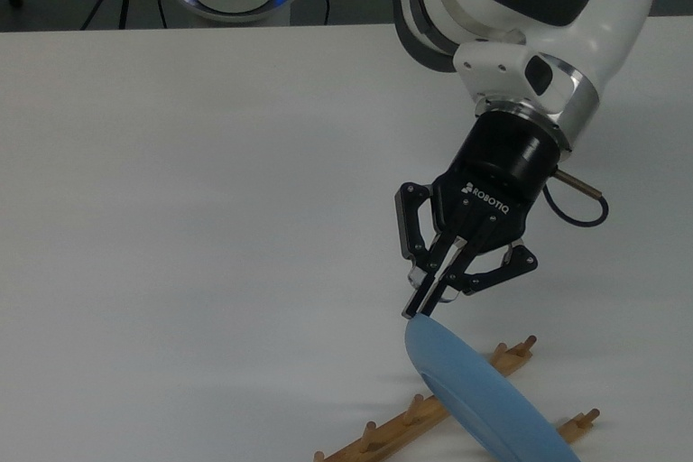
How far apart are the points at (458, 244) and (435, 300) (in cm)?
5.6
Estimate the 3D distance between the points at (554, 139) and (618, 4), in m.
0.12
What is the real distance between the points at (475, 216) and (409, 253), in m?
0.06
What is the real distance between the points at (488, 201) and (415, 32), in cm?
18.9
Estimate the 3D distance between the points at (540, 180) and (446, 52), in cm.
16.4
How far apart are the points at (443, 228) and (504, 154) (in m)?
0.07
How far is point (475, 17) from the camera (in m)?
0.65
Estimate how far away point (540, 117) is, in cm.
63.9
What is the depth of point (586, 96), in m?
0.65
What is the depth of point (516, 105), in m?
0.64
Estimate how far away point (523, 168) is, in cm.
63.3
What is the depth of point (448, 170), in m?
0.66
